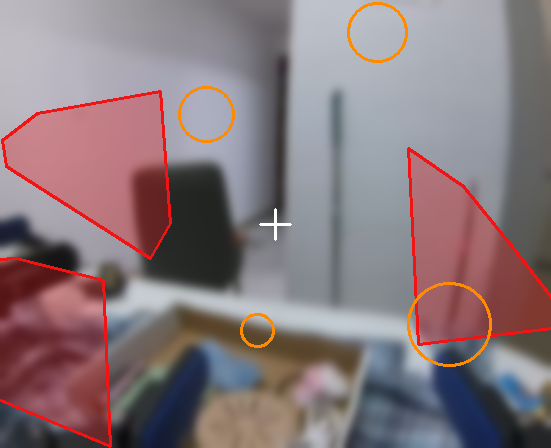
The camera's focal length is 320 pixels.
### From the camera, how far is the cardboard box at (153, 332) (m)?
0.338 m

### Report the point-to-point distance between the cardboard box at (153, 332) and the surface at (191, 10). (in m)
2.903 m

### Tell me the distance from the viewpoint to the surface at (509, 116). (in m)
0.973 m

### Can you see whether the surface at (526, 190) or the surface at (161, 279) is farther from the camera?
the surface at (161, 279)

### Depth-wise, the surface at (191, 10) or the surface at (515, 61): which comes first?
the surface at (515, 61)

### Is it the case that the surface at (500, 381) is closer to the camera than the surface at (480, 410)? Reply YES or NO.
NO

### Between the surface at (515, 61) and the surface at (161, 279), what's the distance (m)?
1.616 m

